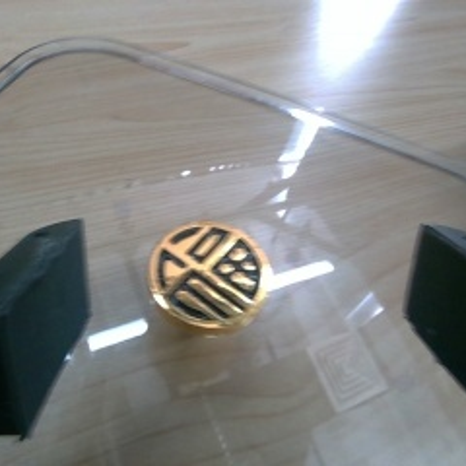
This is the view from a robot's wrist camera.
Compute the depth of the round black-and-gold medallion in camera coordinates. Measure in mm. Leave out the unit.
113
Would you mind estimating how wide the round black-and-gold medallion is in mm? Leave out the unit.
32
